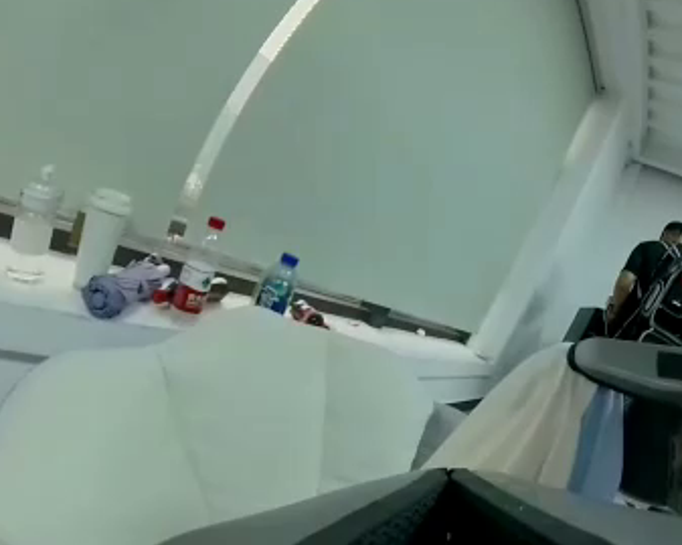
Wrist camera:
Question: Report the depth value at the spot at [205, 390]. In centimetres, please.
Answer: 38cm or so.

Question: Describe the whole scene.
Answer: The tilted view shows a white ledge holding a pump bottle, a white tumbler, a rolled purplish item, and bottles with red and blue caps, all in front of a large pale green-grey shade. A large pale, smooth rounded shape fills the lower foreground, with dark and grey parts along the bottom edge. At the right, a person in dark clothes stands near a black bag, with beige and blue fabric draped nearby.

Question: Estimate the camera's range to the spot at [280, 440]. In centimetres, please.
Answer: Depth: 41cm.

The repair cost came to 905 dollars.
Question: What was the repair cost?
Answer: 905 dollars

Question: Which is closer: the spot at [541, 61], the spot at [207, 215]?
Answer: That would be the spot at [207, 215].

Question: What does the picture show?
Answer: A tilted indoor view of bottles, a white tumbler and other small items on a white ledge in front of a pale shade, with a person at the right edge.

Question: Who's farther from the camera here, the cloth at [519, 416] or the spot at [606, 53]?
Answer: Looks like the spot at [606, 53].

